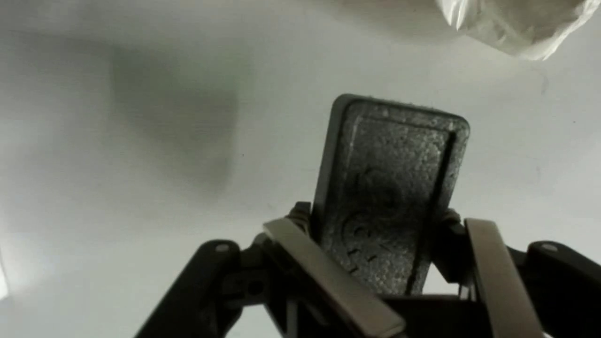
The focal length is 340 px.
- Roughly how far is the spot at <173, 315> from the spot at <496, 251> in the actual scene?
- About 9.6 centimetres apart.
- Roughly how far is the spot at <241, 208> from the spot at <227, 243> in the actual scene?
- About 15.7 centimetres apart.
- Roughly how far is the spot at <80, 214> from the spot at <390, 135> in the actual scene?
- About 28.2 centimetres apart.
- Tell me the distance between the camera and the spot at <322, 33>.
- About 24.2 centimetres from the camera.
- Which one's further back, the spot at <496, 251> or the spot at <241, 208>?
- The spot at <241, 208> is the more distant one.
